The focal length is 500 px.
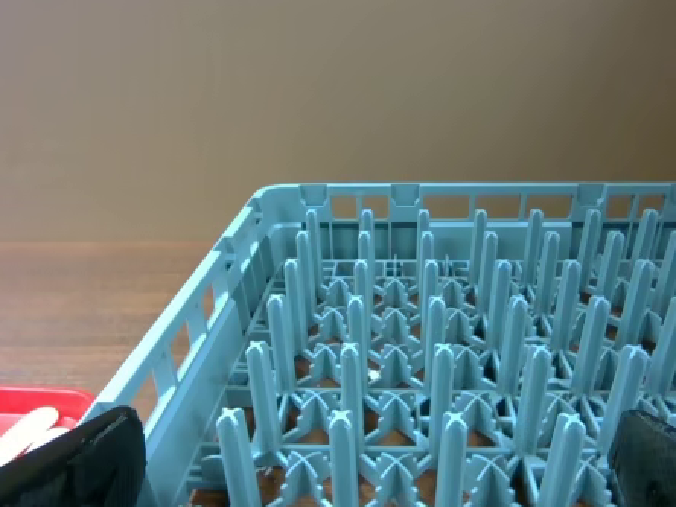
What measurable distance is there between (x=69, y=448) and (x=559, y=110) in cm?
58.5

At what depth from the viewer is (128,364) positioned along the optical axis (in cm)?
25.2

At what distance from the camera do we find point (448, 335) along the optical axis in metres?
0.41

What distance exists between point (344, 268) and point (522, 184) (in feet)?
0.65

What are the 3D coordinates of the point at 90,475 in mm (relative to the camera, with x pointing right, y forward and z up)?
(-39, 81, -35)

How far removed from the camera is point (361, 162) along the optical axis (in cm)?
59.2

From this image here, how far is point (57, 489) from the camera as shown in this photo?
0.07 meters

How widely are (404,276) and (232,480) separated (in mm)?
273

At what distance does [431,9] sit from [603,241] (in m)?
0.30

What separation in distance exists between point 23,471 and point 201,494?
0.26 metres

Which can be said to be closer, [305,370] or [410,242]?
[305,370]

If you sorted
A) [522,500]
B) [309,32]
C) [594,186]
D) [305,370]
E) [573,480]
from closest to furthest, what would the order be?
[573,480] → [522,500] → [305,370] → [594,186] → [309,32]

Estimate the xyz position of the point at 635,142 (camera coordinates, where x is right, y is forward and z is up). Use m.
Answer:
(0.351, 0.552, 0.131)

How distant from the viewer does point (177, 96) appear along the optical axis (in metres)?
0.58

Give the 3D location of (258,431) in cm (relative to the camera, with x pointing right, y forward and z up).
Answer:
(-4.8, 30.9, -11.0)

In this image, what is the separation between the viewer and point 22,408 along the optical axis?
37.2cm

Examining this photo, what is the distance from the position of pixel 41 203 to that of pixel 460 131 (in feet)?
1.74

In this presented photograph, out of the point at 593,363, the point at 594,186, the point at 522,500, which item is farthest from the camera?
the point at 594,186

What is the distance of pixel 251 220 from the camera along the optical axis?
1.500 feet

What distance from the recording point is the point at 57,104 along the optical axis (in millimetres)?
595

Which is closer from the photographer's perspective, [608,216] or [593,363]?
[593,363]

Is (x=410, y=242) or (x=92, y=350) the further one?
(x=410, y=242)

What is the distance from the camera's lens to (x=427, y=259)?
46.8 cm
